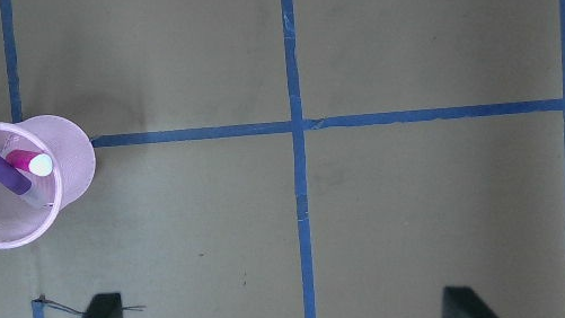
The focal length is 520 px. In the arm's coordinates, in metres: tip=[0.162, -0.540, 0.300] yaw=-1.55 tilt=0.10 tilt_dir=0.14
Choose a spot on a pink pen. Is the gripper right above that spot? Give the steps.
Pink pen: at (33, 162)
Going straight down, the gripper lands at: (259, 172)
Gap right in the image ~ -0.157 m
Gap up in the image ~ 0.024 m
Image right, in the arm's axes = (cos(yaw), sin(yaw)) = (cos(-1.55), sin(-1.55)) = (0.021, -1.000)
Image up, in the arm's axes = (-sin(yaw), cos(yaw)) = (1.000, 0.021)
Move = gap right * image right + gap up * image up = -0.157 * (0.021, -1.000) + 0.024 * (1.000, 0.021) = (0.021, 0.158) m
New position = tip + move = (0.162, -0.540) + (0.021, 0.158) = (0.183, -0.382) m
Distance to move = sqrt(0.021**2 + 0.158**2) = 0.159 m
Lined up (within 0.02 m)? 0.159 >= 0.02, so no
